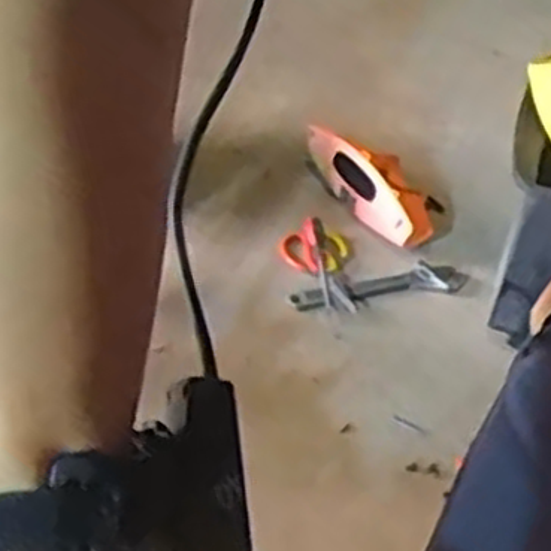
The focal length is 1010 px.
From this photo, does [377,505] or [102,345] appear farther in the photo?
[377,505]

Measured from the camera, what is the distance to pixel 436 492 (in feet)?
4.25

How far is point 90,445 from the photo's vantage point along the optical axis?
286mm

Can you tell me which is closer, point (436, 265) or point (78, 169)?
point (78, 169)

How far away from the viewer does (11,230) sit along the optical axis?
0.27 metres

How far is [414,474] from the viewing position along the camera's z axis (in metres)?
1.31

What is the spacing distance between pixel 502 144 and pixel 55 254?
1.78m

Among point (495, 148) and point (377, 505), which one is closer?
point (377, 505)

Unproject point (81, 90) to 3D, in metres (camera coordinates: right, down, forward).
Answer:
(-0.051, -0.048, 0.274)

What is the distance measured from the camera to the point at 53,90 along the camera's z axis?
10.51 inches

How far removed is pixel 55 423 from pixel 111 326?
3.3 centimetres

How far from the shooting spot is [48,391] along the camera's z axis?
0.28 meters

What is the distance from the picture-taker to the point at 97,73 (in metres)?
0.28

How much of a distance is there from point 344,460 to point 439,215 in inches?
26.00

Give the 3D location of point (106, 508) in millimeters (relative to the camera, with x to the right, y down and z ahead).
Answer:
(-47, 65, 282)

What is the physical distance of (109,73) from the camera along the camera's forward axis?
11.12 inches

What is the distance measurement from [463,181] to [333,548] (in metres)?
0.90

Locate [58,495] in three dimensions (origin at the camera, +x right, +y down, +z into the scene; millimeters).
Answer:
(-60, 61, 277)

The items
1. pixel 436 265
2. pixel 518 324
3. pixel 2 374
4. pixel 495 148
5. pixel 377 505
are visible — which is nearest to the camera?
pixel 2 374

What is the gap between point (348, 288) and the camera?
1.57 meters

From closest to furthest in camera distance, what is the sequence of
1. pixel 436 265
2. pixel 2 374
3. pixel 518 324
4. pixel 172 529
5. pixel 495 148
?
pixel 2 374, pixel 172 529, pixel 518 324, pixel 436 265, pixel 495 148

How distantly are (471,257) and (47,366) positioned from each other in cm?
144.6

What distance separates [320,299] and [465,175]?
0.52 m
